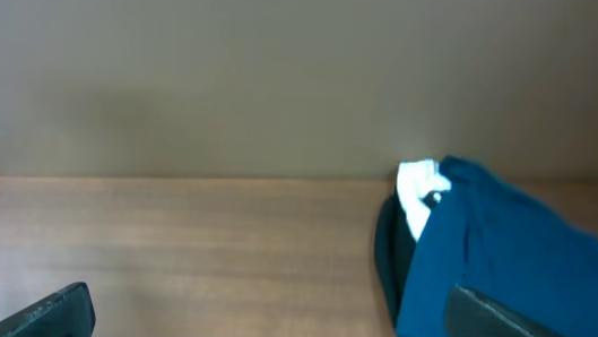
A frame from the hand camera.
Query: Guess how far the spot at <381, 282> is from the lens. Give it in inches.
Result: 17.2 in
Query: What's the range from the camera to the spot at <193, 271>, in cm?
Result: 45.5 cm
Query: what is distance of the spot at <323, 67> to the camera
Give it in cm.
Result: 53.9 cm
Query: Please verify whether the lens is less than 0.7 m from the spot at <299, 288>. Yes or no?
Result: yes
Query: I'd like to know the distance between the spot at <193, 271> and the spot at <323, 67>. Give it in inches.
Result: 13.2 in
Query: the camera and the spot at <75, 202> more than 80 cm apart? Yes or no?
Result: no
